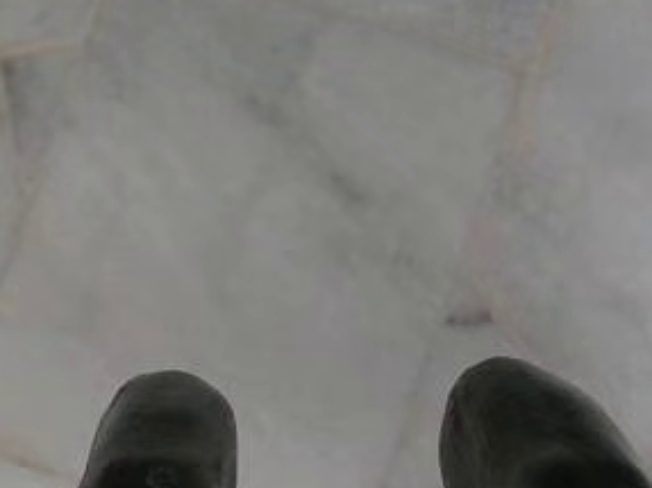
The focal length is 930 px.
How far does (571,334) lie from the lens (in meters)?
0.66

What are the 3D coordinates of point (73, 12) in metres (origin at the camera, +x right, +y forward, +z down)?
(-0.188, 0.695, -0.171)

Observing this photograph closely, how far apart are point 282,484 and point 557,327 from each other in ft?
0.74

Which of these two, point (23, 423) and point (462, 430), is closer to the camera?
point (462, 430)

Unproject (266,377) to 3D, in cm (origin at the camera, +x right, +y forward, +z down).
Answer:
(-4.3, 65.0, 9.6)

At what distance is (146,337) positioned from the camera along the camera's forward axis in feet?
2.15

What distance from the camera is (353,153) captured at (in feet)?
2.21

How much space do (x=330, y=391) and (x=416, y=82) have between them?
231 millimetres

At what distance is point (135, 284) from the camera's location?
2.174 ft

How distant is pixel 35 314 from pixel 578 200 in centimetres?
40.1

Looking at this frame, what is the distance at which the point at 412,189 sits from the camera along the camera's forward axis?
2.199 ft

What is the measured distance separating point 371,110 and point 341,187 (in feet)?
0.20

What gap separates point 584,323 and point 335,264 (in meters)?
0.18

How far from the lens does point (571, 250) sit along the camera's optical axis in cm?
66.4

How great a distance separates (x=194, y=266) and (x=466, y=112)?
0.739ft

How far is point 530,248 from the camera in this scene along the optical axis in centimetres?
66.4

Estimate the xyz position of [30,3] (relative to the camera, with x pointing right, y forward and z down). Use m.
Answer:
(-0.221, 0.697, -0.178)

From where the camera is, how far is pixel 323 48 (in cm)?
68.7

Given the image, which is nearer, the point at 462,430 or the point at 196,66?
the point at 462,430

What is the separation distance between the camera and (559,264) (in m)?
0.66
